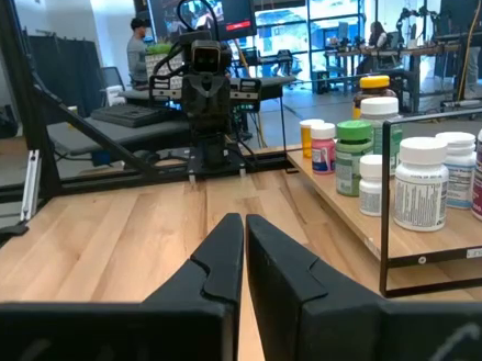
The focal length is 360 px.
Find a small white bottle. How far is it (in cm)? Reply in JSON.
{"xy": [370, 161], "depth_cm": 41.4}
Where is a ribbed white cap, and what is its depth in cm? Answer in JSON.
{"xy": [424, 150], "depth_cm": 35.8}
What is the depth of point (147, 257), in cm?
48.6
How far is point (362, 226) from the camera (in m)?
0.407
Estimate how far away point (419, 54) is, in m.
4.111
